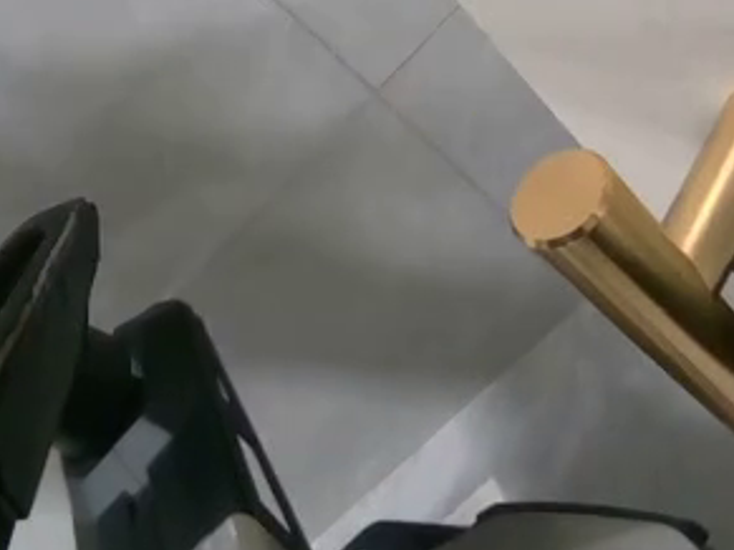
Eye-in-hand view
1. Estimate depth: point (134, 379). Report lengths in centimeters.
75.5
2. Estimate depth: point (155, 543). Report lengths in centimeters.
64.8
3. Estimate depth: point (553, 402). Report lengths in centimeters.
93.1
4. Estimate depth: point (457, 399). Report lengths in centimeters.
99.6
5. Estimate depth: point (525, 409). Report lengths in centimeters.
95.6
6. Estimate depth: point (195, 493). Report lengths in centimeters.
66.2
